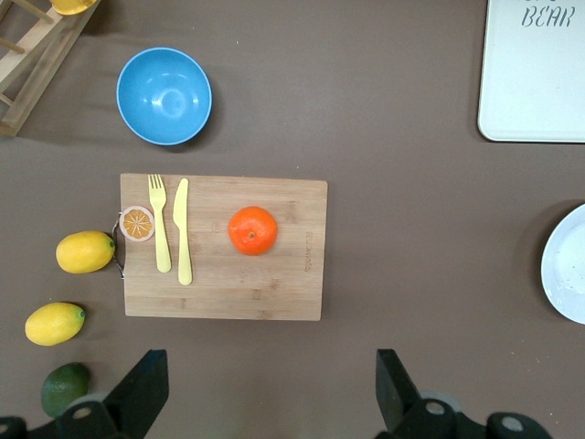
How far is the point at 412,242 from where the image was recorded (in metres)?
0.606

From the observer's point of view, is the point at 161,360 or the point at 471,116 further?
the point at 471,116

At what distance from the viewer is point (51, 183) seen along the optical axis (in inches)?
22.35

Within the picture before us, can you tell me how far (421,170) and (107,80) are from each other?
1.718 feet

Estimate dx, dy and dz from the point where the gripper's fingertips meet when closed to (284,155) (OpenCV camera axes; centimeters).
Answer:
(-0.7, -17.3, 41.2)

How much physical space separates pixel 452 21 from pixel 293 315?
541 mm

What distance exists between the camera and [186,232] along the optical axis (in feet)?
1.876

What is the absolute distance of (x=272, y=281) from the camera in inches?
23.37

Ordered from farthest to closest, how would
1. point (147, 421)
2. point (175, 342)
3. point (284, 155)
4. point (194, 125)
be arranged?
point (175, 342), point (284, 155), point (194, 125), point (147, 421)

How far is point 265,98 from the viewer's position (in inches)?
22.14

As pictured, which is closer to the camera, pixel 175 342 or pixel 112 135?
pixel 112 135

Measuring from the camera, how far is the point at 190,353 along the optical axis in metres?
0.618

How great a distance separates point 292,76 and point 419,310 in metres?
0.451

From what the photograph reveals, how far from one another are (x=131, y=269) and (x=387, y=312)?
1.445ft

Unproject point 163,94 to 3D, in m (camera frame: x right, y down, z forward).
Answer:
(-0.204, -0.199, 0.544)

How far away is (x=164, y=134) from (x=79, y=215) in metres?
0.199

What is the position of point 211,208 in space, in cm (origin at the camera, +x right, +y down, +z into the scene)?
(-13.5, -2.5, 57.1)

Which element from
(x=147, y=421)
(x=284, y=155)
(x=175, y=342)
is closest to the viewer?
(x=147, y=421)

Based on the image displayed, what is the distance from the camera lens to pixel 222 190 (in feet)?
1.865

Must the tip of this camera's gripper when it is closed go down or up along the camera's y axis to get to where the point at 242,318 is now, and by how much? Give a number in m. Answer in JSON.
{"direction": "down", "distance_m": 0.099}

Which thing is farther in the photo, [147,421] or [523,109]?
[523,109]

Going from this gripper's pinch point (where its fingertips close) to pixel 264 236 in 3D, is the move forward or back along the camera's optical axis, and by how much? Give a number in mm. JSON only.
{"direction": "forward", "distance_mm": 363}

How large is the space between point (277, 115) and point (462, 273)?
41.5cm

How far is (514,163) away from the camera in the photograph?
1.944ft

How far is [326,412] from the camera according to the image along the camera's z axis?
0.645 meters

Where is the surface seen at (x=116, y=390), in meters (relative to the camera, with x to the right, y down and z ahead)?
(-0.060, 0.055, 0.117)

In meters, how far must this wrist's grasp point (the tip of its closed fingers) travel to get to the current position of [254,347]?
0.486
